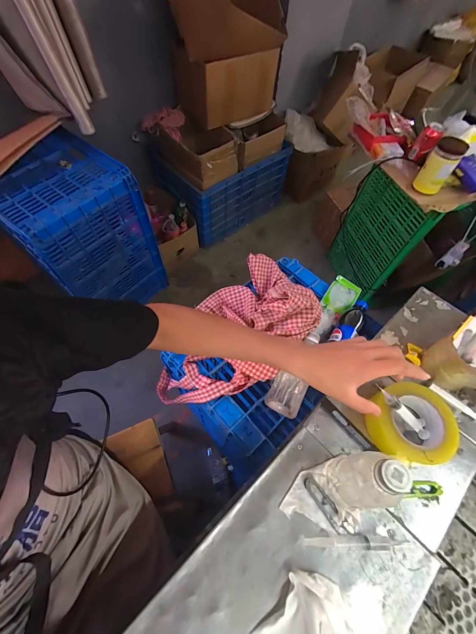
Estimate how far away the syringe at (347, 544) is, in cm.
37.6
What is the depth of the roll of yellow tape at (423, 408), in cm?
43.5
